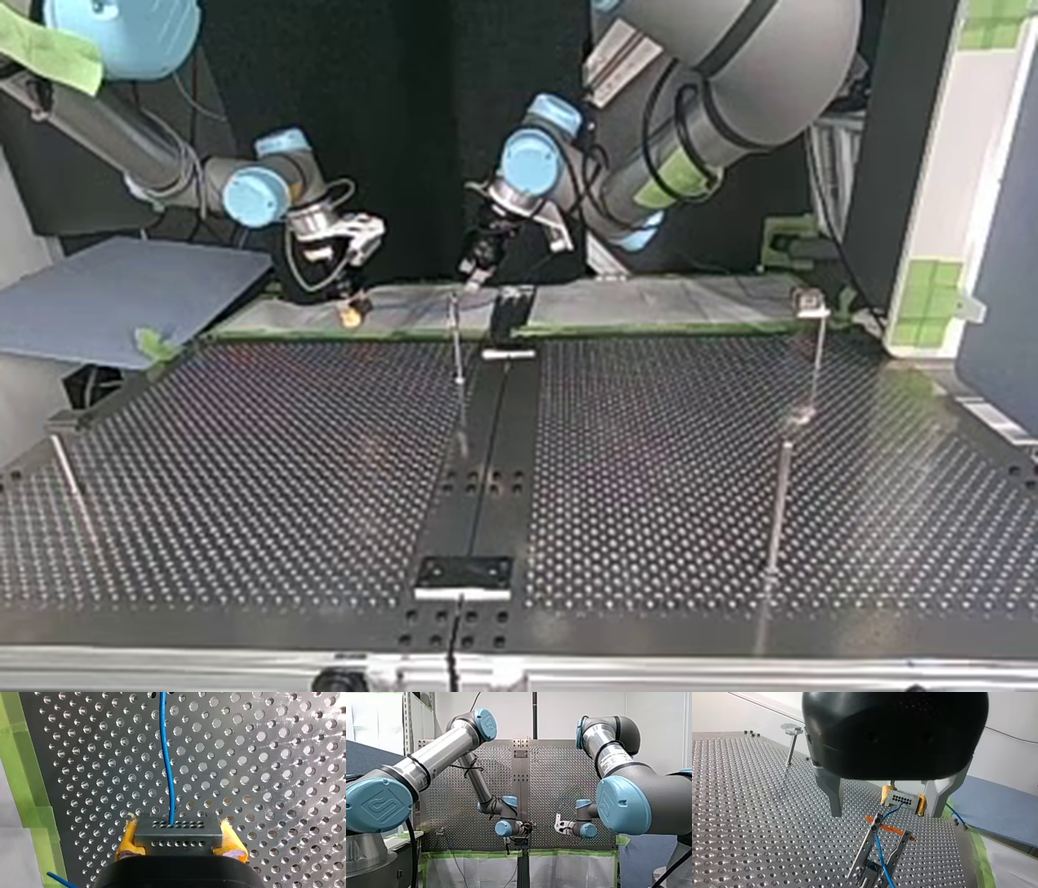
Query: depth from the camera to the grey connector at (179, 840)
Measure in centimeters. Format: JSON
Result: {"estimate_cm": 11.5}
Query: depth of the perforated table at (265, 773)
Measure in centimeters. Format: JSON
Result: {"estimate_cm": 24.5}
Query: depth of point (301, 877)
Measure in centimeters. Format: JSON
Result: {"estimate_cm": 26.2}
